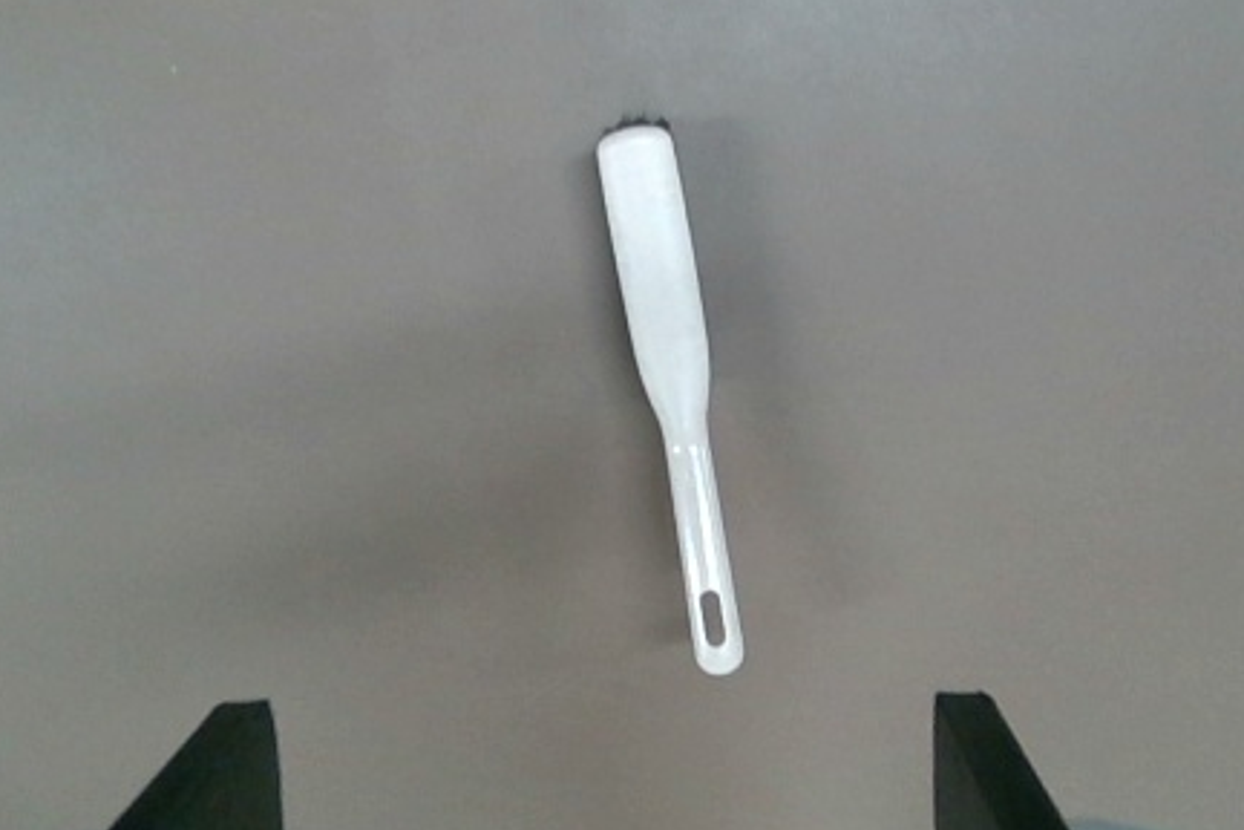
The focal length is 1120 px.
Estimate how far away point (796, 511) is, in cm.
63.0
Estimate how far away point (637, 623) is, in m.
0.64
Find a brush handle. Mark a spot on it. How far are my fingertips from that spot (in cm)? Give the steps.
Where the fingertips would meet: at (607, 716), depth ≈ 16.4 cm
Brush handle: at (689, 462), depth ≈ 57.8 cm
Forward = object depth - fingertip depth = 57.8 - 16.4 = 41.4 cm
Right of the fingertips ≈ 1.5 cm
Down from the fingertips ≈ 1.9 cm
Straight-line distance = √(forward² + right² + down²) = √(41.4² + 1.5² + 1.9²) = 41.5 cm
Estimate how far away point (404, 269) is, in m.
0.61
